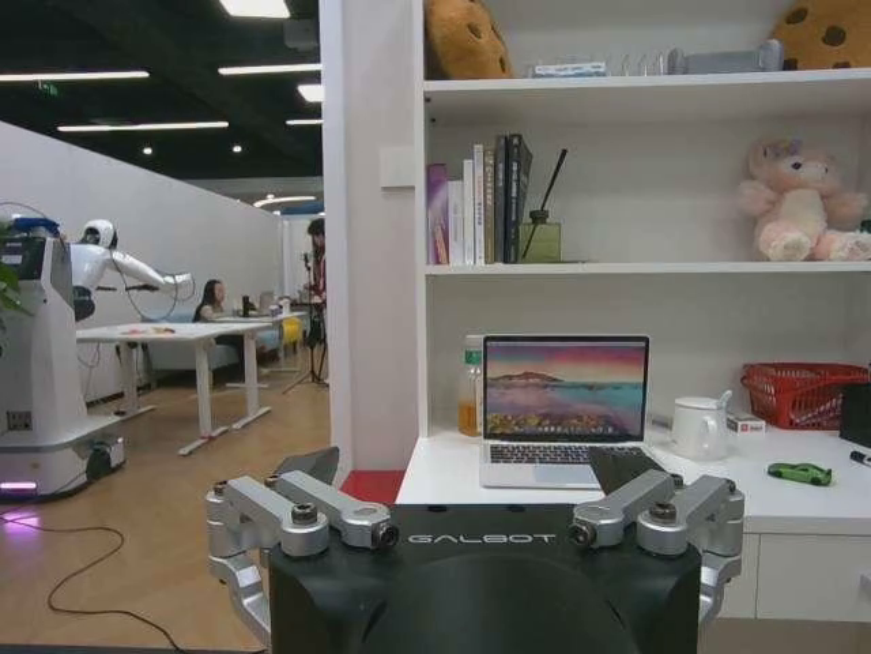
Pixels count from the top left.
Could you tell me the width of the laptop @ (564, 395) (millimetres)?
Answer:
298 mm
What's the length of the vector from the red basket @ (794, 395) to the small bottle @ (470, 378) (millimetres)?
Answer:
671 mm
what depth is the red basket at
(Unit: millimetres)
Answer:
1096 mm
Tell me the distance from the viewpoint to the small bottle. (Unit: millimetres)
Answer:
1088 mm
